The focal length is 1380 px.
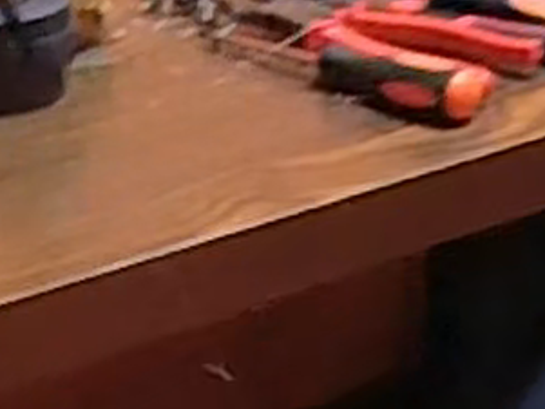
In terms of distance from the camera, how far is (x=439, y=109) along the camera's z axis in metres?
0.658

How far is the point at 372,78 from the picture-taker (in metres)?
0.683

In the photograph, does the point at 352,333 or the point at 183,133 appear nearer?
the point at 183,133

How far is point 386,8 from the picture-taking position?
2.476ft

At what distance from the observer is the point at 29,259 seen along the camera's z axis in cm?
56.2

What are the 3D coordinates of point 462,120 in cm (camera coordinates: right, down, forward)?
(9.0, -4.0, 65.9)

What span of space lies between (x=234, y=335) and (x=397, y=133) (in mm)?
679

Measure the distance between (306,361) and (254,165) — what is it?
72.4cm

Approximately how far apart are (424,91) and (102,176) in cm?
15.8

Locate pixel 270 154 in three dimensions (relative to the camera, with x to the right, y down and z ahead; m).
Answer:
(-0.001, -0.023, 0.640)

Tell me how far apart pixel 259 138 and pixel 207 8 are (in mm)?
174

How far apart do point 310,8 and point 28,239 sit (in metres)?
0.255

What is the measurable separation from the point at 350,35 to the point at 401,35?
3.0 centimetres

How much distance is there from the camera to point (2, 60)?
0.672m

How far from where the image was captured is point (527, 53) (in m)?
0.707

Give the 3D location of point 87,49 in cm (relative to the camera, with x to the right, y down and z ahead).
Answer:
(-10.1, -8.5, 75.9)

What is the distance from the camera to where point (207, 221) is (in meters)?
0.588

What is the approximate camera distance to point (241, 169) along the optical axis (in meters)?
0.625

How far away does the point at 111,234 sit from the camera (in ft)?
1.898
